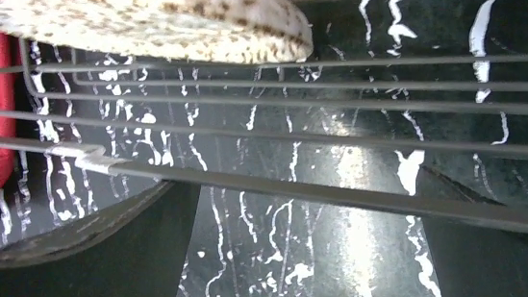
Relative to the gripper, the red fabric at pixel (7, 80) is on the left.
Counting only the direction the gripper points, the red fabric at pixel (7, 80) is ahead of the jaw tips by 15.6 cm.
